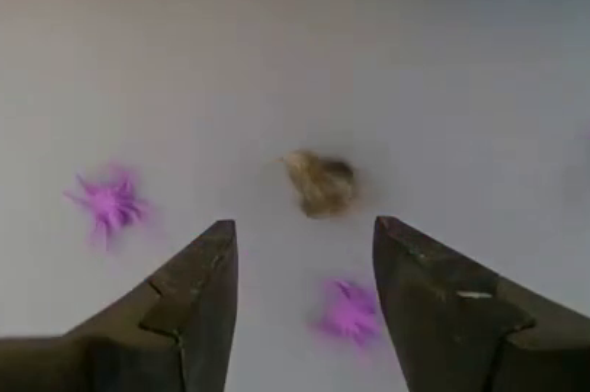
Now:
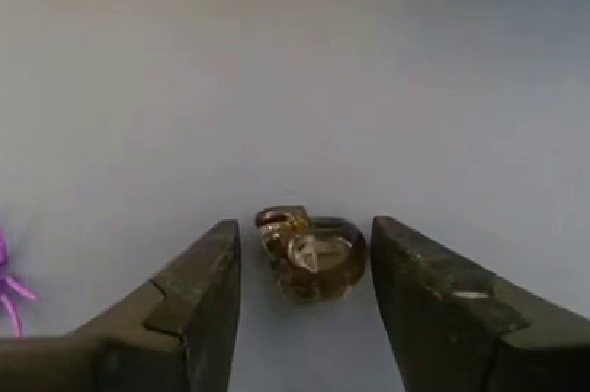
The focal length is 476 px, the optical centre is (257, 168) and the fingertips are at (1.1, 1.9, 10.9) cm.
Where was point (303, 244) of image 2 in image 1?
[311, 178]
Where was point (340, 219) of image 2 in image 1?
[342, 161]
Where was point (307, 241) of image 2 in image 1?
[314, 176]
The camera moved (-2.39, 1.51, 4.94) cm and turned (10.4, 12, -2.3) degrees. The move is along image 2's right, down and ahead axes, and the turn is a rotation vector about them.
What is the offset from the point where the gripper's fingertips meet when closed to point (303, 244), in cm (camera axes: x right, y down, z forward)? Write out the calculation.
Match in image 1: (311, 178)
Lens distortion: small
Without the rotation = (311, 178) rotated by (-10.4, -12, 2.3) degrees = (209, 266)
Shift in x = 209 − 303 = -94 px
Pixels from centre = 209 − 257 = -48 px
Depth = (focal length × move right − pixels from centre × move ahead) ÷ shift = (476 × (-2.39) − (-48) × 4.94) ÷ (-94) = (-1137.64 − (-237.12)) ÷ (-94) = -900.52 ÷ (-94) = 9.6 cm
Right of the camera = (x − centre x) × depth ÷ focal length = (303 − 257) × 9.6 ÷ 476 = 0.9 cm
Down from the camera = (y − centre y) × depth ÷ focal length = (244 − 168) × 9.6 ÷ 476 = 1.5 cm
From the fingertips = (right, down, depth) − fingertips = (0.9, 1.5, 9.6) − (1.1, 1.9, 10.9) = (-0.2, -0.4, -1.3) cm
Between the fingers? yes
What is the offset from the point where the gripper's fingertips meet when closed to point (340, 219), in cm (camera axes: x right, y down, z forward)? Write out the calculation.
Match in image 1: (342, 161)
Lens distortion: small
Without the rotation = (342, 161) rotated by (-10.4, -12, 2.3) degrees = (240, 249)
Shift in x = 240 − 340 = -100 px
Pixels from centre = 240 − 257 = -17 px
Depth = (focal length × move right − pixels from centre × move ahead) ÷ shift = (476 × (-2.39) − (-17) × 4.94) ÷ (-100) = (-1137.64 − (-83.98)) ÷ (-100) = -1053.66 ÷ (-100) = 10.5 cm
Right of the camera = (x − centre x) × depth ÷ focal length = (340 − 257) × 10.5 ÷ 476 = 1.8 cm
Down from the camera = (y − centre y) × depth ÷ focal length = (219 − 168) × 10.5 ÷ 476 = 1.1 cm
From the fingertips = (right, down, depth) − fingertips = (1.8, 1.1, 10.5) − (1.1, 1.9, 10.9) = (0.7, -0.8, -0.4) cm
Between the fingers? yes
